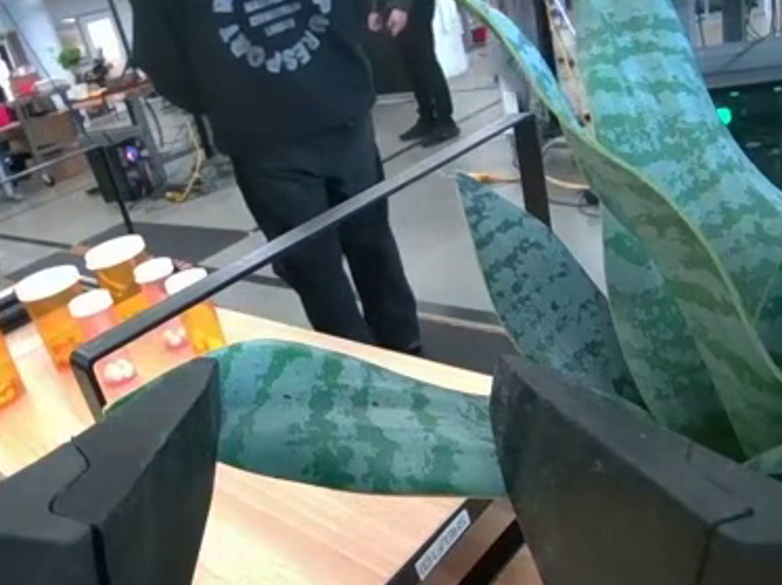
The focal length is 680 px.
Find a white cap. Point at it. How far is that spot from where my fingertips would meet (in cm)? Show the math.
Where the fingertips would meet: pixel (364, 386), depth ≈ 10.9 cm
White cap: pixel (49, 281), depth ≈ 50.6 cm
Forward = object depth − fingertip depth = 50.6 − 10.9 = 39.7 cm
Right of the fingertips ≈ -19.6 cm
Down from the fingertips ≈ -1.1 cm
Straight-line distance = √(forward² + right² + down²) = √(39.7² + (-19.6)² + (-1.1)²) = 44.3 cm
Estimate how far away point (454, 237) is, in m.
2.91
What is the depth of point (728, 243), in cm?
15.9
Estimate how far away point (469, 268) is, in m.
2.60
